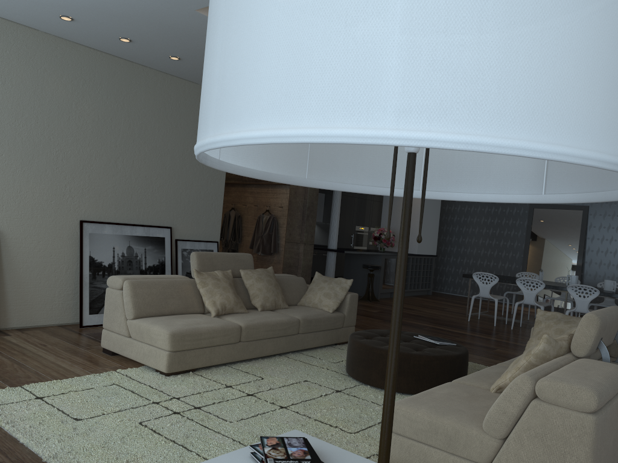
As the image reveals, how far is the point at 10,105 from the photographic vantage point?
204 inches

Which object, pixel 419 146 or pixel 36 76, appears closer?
pixel 419 146

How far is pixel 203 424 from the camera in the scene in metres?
3.26

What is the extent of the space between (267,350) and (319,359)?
53cm

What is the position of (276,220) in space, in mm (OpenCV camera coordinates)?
(-559, -193, 9262)

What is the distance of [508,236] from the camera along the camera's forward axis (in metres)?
12.3

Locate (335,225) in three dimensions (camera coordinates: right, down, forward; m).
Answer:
(0.49, -0.11, 10.05)

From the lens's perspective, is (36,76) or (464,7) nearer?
(464,7)

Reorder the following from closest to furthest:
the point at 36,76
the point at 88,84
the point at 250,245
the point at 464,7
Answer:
the point at 464,7, the point at 36,76, the point at 88,84, the point at 250,245

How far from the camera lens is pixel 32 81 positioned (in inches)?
209

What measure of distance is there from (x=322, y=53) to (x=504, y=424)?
7.79ft

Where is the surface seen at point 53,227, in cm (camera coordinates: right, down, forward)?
(-267, -4, 558)

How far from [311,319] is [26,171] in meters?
3.22

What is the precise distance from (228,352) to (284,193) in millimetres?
4872

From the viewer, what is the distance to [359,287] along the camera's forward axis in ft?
36.0

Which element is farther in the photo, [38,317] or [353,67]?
[38,317]

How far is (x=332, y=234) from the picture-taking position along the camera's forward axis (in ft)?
33.0

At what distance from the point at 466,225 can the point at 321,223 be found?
11.6ft

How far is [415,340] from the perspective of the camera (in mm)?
4793

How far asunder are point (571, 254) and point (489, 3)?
1204cm

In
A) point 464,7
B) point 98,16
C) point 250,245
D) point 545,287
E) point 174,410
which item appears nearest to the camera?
point 464,7

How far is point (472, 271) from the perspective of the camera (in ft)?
41.9

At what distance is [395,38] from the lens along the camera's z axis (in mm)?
546
